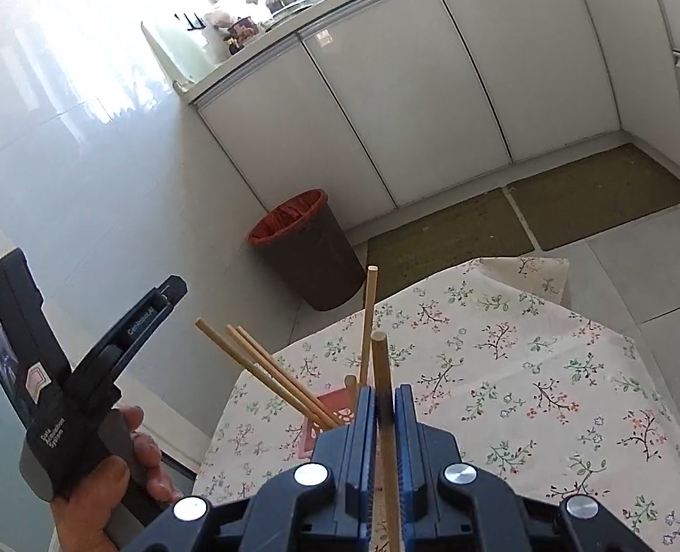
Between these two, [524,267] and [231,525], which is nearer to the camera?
[231,525]

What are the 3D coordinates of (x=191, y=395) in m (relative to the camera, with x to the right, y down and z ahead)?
(-0.325, 0.248, 0.766)

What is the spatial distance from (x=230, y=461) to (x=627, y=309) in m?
0.777

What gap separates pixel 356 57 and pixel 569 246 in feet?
2.502

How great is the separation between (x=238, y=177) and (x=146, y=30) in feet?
2.032

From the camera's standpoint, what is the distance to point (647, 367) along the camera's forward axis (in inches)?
20.13

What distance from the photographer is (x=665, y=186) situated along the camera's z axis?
77.0 cm

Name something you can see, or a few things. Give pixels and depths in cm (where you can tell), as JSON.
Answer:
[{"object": "single chopstick", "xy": [383, 443]}, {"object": "basket", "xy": [332, 403], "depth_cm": 38.5}]

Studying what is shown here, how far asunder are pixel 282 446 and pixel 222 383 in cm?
42.2

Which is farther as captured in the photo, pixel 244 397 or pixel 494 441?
pixel 244 397

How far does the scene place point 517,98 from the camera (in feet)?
3.191

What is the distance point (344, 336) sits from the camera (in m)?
0.587

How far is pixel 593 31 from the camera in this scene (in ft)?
2.565

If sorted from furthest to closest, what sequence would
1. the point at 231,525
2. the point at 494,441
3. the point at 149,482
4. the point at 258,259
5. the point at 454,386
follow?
1. the point at 258,259
2. the point at 454,386
3. the point at 494,441
4. the point at 149,482
5. the point at 231,525

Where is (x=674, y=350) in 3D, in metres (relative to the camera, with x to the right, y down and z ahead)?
(0.592, 0.123, 0.493)

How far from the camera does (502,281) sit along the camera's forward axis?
49.6cm

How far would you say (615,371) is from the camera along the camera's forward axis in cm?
31.4

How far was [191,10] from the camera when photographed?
1.234 metres
